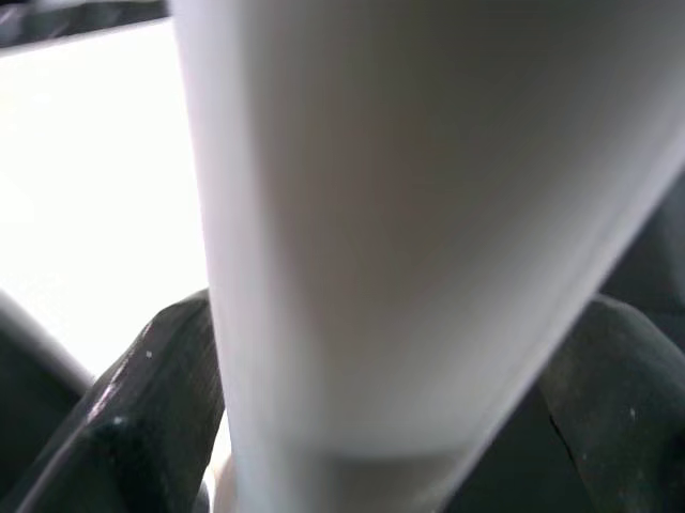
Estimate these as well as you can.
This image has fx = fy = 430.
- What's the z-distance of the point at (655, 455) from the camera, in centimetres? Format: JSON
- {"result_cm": 6.1}
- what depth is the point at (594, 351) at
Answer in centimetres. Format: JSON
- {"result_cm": 7.1}
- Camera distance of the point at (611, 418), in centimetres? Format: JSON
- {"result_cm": 6.5}
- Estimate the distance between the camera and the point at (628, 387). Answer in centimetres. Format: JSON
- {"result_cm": 6.4}
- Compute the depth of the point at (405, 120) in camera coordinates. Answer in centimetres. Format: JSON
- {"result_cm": 6.8}
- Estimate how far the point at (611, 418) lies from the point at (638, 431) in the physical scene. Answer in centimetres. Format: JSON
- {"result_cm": 0.4}
